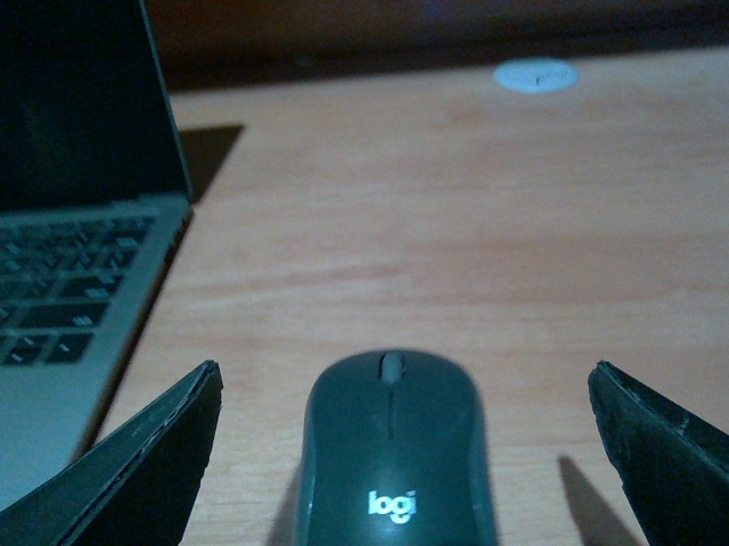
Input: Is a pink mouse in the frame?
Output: nope
Input: depth of the mouse
Measure in mm. No need to be exact.
Output: approx. 107 millimetres
Input: From where the camera is, is the surface at column 591, row 213 the more distant one compared to the surface at column 169, row 511?
Output: yep
